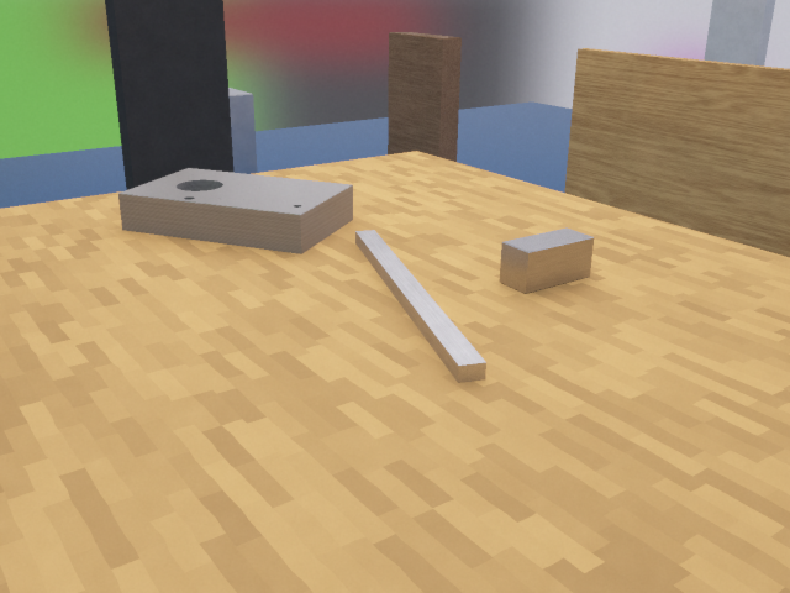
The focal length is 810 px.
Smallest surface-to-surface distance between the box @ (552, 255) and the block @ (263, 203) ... 16.7 cm
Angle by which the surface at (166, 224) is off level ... 90°
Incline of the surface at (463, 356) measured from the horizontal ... 0°
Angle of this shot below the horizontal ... 22°
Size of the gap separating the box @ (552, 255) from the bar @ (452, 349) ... 6.7 cm
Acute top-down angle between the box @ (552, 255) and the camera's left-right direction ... 34°
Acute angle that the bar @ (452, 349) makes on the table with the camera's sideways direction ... 75°
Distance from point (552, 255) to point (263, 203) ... 25.0 cm
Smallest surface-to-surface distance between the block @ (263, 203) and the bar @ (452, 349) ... 3.0 cm
